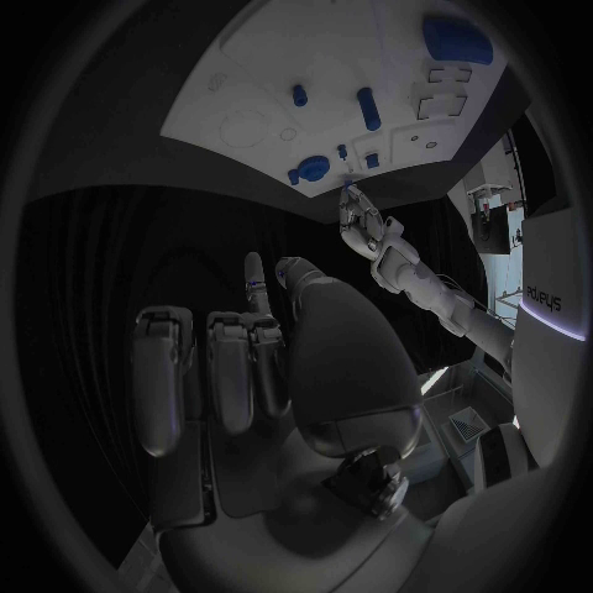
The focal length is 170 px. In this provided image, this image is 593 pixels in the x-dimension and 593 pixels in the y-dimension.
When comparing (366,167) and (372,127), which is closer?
(372,127)

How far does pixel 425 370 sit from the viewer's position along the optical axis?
1052 millimetres

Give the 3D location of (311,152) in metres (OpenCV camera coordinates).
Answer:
(0.034, -0.194, 0.240)

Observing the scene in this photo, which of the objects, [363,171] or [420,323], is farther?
[420,323]

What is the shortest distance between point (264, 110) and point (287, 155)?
9.8cm

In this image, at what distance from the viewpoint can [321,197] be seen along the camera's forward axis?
458 mm

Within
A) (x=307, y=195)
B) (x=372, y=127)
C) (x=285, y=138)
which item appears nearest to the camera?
(x=372, y=127)

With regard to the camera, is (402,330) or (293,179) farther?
(402,330)

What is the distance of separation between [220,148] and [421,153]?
36.5cm

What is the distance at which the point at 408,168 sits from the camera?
0.971 feet

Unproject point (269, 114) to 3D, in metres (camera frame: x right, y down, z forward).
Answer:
(-0.026, -0.171, 0.150)

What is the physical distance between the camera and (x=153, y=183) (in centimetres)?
19.5

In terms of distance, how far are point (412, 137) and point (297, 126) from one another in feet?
0.628

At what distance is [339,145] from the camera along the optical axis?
0.226 metres

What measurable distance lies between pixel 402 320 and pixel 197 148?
1.257m

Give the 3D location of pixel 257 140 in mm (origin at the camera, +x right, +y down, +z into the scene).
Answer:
(-47, -172, 189)

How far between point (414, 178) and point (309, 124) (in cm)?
39.1

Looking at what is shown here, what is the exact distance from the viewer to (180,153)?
16.7 cm

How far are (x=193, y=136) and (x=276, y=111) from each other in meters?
0.102

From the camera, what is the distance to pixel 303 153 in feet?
0.789

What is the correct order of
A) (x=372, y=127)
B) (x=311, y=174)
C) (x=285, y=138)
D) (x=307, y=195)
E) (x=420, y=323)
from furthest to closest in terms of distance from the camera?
1. (x=420, y=323)
2. (x=307, y=195)
3. (x=311, y=174)
4. (x=285, y=138)
5. (x=372, y=127)

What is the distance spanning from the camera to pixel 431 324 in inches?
38.15

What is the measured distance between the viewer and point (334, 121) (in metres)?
0.158
